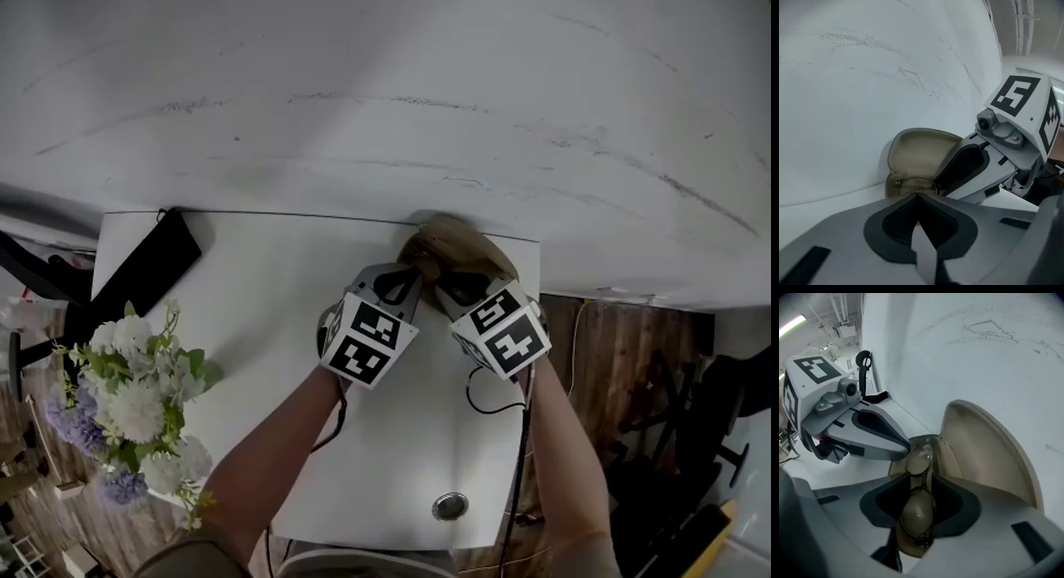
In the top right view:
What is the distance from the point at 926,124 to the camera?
188mm

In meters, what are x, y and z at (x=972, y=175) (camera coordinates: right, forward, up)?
(0.061, 0.100, -0.039)

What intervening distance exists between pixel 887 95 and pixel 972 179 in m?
0.151

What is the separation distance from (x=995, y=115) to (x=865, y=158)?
0.592 feet

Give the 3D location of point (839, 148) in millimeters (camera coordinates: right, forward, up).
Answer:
(-98, 89, -7)

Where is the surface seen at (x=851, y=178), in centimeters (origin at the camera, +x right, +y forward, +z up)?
(-10.0, 10.9, -5.0)

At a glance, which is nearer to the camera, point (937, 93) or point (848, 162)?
point (848, 162)

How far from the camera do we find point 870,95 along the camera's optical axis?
0.321 feet

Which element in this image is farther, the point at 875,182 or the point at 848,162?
the point at 875,182

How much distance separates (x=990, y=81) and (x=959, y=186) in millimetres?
792

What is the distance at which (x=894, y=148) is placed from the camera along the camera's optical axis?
0.138 meters

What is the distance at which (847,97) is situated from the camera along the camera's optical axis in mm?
81

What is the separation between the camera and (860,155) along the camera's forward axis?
0.368ft

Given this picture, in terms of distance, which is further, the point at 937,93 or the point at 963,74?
the point at 963,74

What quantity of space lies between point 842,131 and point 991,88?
909mm

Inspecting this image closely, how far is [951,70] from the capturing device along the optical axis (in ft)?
0.620

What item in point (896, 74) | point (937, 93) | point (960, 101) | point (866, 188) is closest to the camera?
point (896, 74)

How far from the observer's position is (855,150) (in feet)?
0.344

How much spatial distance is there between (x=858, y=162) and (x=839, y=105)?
0.077 metres

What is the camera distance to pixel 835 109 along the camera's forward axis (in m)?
0.075

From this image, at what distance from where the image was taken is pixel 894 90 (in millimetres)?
118

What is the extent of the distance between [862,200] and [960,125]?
13.39 inches

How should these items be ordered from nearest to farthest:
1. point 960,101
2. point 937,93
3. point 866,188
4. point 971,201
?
1. point 971,201
2. point 866,188
3. point 937,93
4. point 960,101
